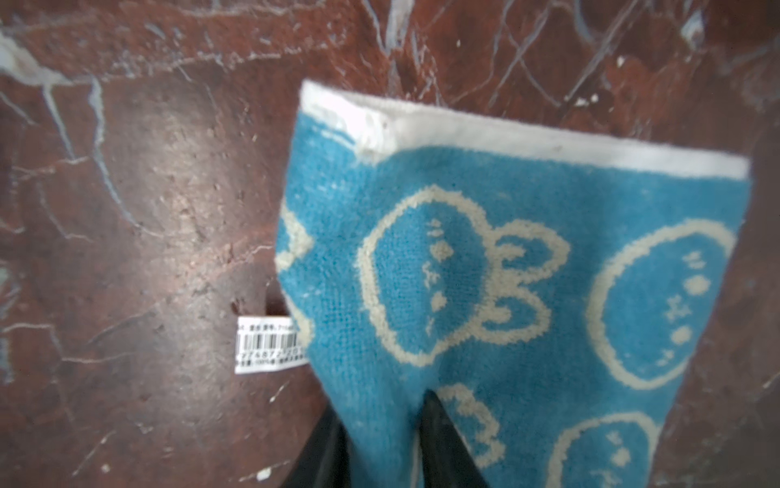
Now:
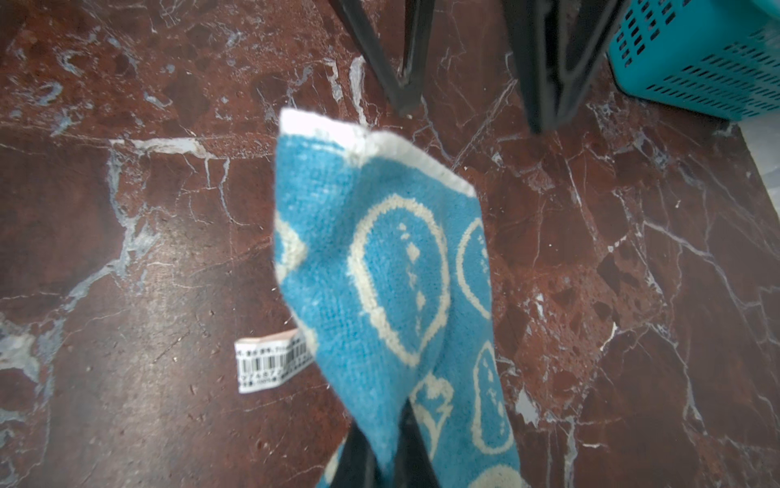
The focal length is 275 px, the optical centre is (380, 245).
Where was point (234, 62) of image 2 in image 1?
out of view
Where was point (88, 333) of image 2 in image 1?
out of view
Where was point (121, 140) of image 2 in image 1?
out of view
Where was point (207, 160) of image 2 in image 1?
[50, 89]
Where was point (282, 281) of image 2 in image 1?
moved
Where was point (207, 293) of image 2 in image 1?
[128, 368]
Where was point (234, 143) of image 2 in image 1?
[98, 36]
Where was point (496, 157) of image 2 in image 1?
[692, 27]
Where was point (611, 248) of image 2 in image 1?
out of view
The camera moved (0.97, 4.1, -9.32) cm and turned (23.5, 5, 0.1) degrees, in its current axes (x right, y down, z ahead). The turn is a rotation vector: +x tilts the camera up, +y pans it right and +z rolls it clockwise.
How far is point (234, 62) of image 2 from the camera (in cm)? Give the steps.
Match in image 1: out of view, so can't triangulate
Estimated depth ≈ 19.2 cm
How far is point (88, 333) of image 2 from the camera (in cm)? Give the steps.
Match in image 1: out of view, so can't triangulate
Estimated depth ≈ 13.4 cm
